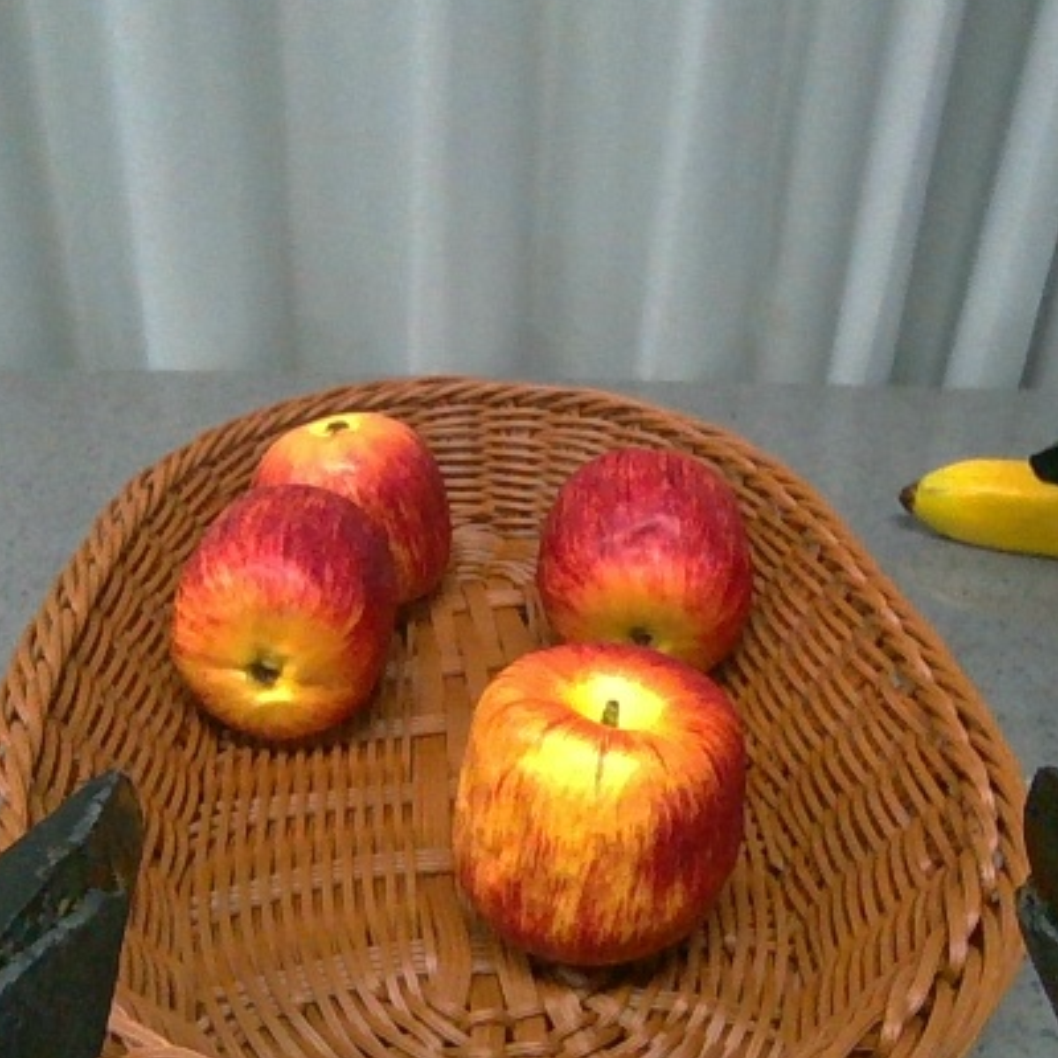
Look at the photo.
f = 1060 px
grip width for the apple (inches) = 2.5
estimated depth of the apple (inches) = 8.7
